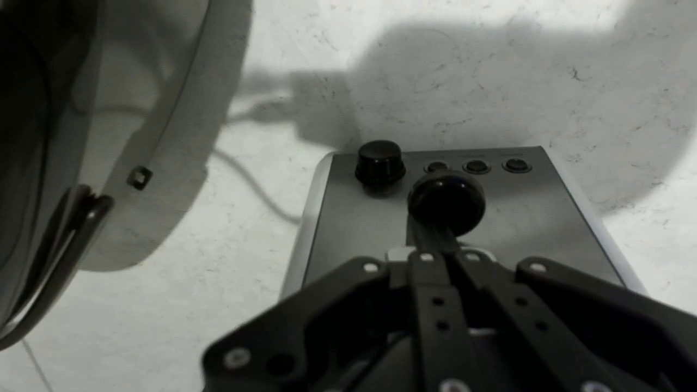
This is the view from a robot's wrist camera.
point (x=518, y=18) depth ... 0.227 m
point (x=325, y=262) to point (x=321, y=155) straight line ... 0.126 m
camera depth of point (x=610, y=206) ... 0.297 m
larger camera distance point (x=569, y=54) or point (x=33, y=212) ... point (x=569, y=54)
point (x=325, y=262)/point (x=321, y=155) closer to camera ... point (x=325, y=262)
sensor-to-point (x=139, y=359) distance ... 0.477 m
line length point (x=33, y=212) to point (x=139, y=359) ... 0.415 m
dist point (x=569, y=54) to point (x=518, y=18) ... 0.039 m
